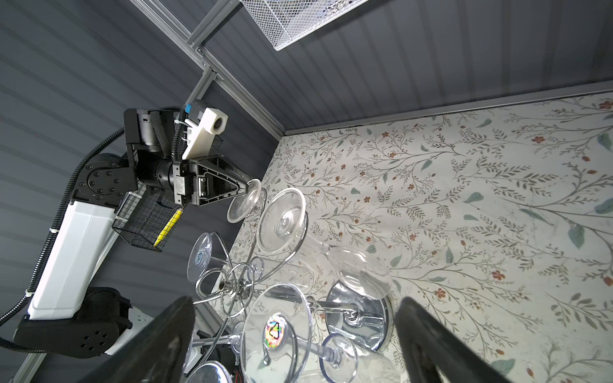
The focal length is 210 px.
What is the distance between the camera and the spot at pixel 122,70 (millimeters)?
637
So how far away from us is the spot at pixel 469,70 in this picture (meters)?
0.464
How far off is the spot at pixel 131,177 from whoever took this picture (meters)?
0.341
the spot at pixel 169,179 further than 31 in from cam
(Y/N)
N
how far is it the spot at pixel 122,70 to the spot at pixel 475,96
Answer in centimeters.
95.7
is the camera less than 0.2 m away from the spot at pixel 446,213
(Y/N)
N
